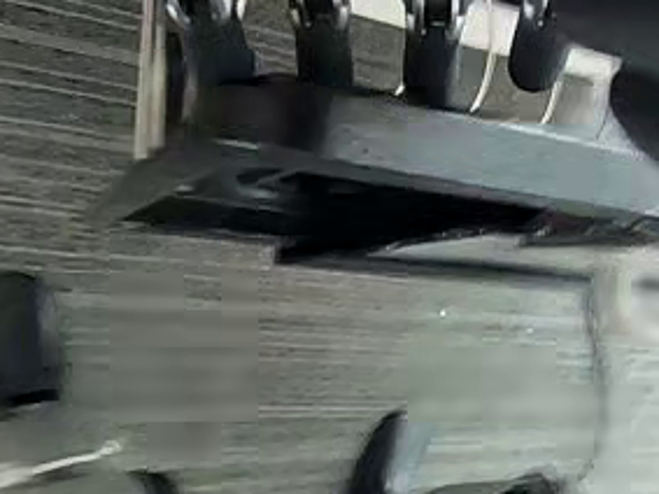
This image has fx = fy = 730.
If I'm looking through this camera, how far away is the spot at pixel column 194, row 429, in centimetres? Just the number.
74

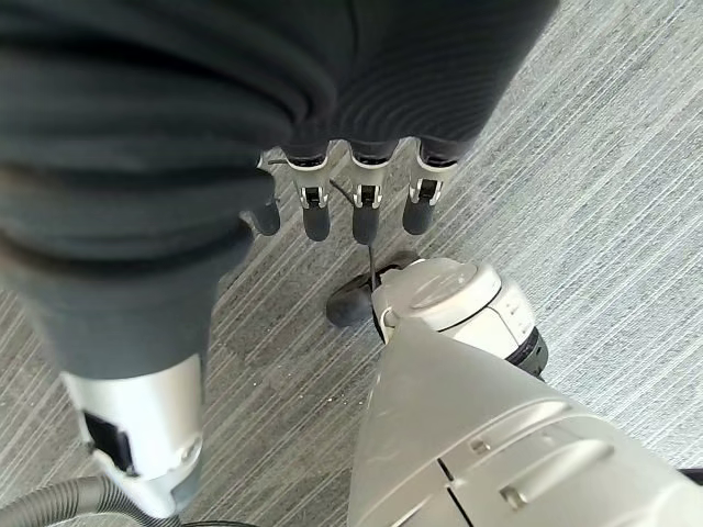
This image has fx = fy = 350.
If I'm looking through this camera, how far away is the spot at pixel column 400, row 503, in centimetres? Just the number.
14

